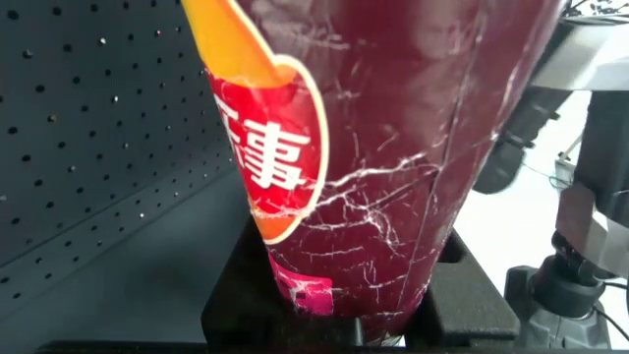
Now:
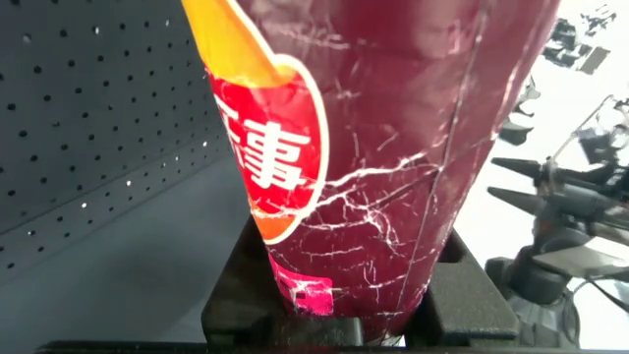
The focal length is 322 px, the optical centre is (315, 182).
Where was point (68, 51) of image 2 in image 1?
[73, 65]
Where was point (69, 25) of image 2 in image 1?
[73, 36]
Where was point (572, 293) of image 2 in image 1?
[603, 306]
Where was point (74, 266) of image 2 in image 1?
[83, 293]
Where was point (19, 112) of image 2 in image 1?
[21, 135]
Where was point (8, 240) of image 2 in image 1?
[13, 269]
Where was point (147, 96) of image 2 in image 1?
[157, 110]
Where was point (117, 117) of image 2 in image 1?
[126, 134]
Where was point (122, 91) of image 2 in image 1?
[131, 107]
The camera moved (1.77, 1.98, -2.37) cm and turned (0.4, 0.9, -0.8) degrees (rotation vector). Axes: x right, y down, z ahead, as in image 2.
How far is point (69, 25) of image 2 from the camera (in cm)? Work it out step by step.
Match in image 1: (73, 36)
Lens distortion: small
With the camera's turn undone = (73, 36) rotated by (-0.4, -0.9, 0.8) degrees = (68, 34)
Shift in y = 34 − 25 = 9 px, too small to triangulate
Depth ≈ 25.4 cm
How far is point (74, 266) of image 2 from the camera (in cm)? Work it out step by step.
Match in image 1: (83, 293)
Lens distortion: small
With the camera's turn undone = (83, 293) rotated by (-0.4, -0.9, 0.8) degrees = (73, 293)
Shift in y = 293 − 266 = 27 px
Pixels from centre = 293 − 182 = 111 px
Depth = (focal length × move down − pixels from centre × move ahead) / shift = (322 × 1.98 − 111 × (-2.37)) / 27 = (637.56 − (-263.07)) / 27 = 900.63 / 27 = 33.4 cm
